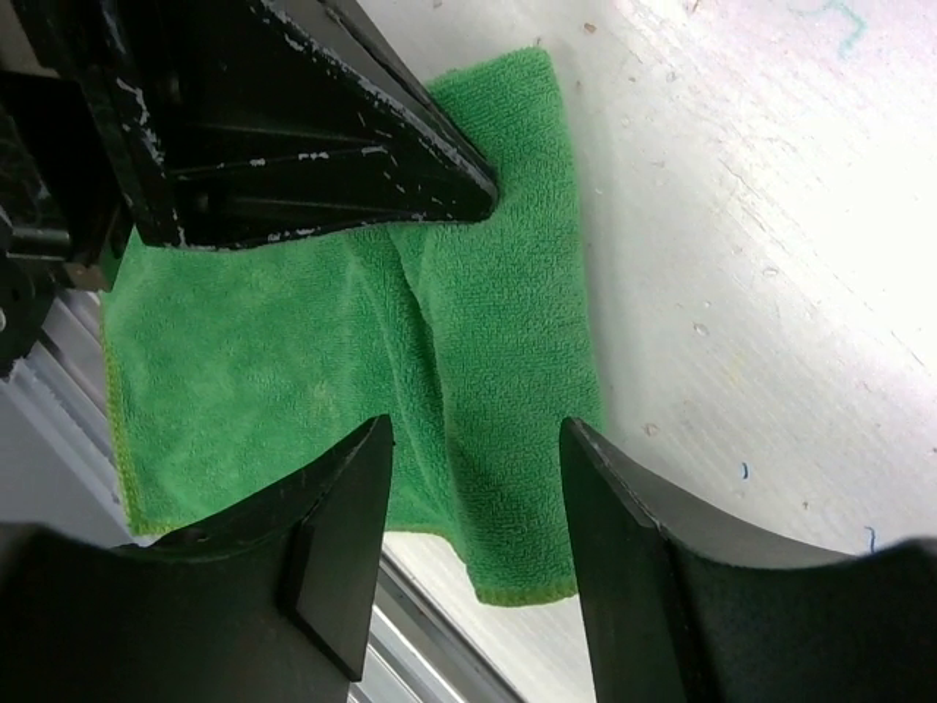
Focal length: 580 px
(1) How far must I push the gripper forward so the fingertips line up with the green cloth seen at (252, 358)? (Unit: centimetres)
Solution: 6
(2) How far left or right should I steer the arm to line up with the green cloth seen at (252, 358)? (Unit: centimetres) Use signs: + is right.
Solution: -9
